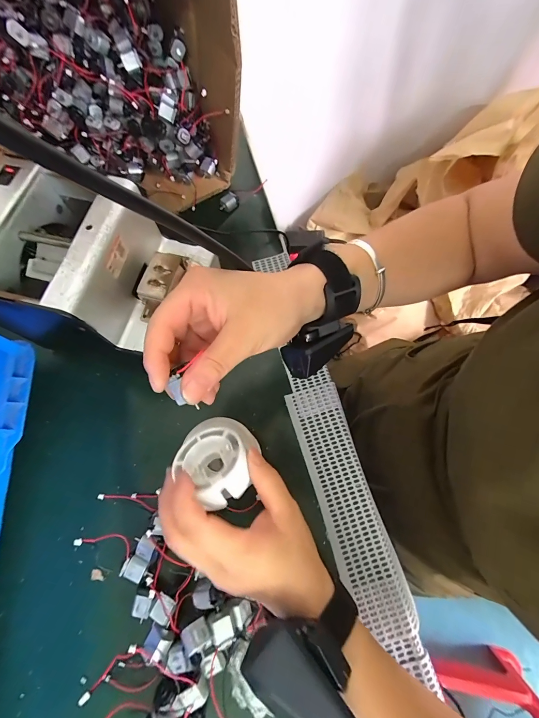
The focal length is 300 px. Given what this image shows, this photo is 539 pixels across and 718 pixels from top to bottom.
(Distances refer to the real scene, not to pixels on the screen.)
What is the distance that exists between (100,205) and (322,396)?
263 millimetres

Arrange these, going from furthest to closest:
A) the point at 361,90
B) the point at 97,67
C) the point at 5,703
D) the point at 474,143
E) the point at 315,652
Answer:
the point at 361,90
the point at 474,143
the point at 97,67
the point at 5,703
the point at 315,652

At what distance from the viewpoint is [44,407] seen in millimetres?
318

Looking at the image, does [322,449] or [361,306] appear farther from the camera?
[322,449]

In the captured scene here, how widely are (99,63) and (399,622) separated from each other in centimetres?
64.7

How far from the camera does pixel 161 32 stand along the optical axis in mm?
366

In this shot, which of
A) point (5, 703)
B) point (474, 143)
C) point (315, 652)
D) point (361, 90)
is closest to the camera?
point (315, 652)

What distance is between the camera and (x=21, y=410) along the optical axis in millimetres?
285

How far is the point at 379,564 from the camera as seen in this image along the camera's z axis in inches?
10.57

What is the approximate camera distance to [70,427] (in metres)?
0.325

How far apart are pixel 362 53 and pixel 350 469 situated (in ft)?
2.707

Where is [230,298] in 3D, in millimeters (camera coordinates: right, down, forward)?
(-23, -36, 178)

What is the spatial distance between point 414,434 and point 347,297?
0.221 metres

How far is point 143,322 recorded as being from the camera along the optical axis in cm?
27.0

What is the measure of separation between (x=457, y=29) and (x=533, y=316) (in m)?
0.661

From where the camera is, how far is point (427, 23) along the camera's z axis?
50.4 cm

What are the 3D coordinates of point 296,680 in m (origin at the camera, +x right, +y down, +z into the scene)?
(0.015, 0.173, 0.160)

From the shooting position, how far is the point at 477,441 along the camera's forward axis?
8.82 inches

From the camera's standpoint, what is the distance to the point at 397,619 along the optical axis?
0.836ft

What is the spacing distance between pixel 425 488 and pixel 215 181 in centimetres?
47.9

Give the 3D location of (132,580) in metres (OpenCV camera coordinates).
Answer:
(-0.119, 0.192, 0.258)

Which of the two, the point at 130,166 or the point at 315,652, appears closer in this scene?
the point at 315,652

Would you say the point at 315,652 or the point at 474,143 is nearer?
the point at 315,652
